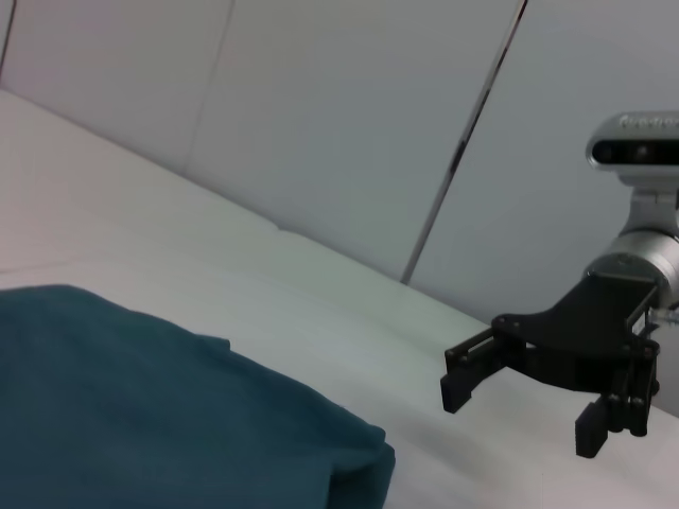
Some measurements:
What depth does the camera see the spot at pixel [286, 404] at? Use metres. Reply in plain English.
The estimated depth of the spot at pixel [286, 404] from the camera is 0.450 m.
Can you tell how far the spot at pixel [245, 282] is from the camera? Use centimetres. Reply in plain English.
From where the picture was taken, the spot at pixel [245, 282] is about 66.4 cm away.
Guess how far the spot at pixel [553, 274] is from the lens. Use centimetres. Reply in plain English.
The spot at pixel [553, 274] appears at a camera distance of 82.0 cm.
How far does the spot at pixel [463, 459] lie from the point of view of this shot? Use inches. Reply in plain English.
The distance between the lens and the spot at pixel [463, 459] is 18.8 in.
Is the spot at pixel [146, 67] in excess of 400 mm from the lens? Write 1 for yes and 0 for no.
1
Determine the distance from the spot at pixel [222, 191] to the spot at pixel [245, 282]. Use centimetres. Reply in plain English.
A string stretched from the spot at pixel [222, 191] to the spot at pixel [245, 282] would measure 34.6 cm.
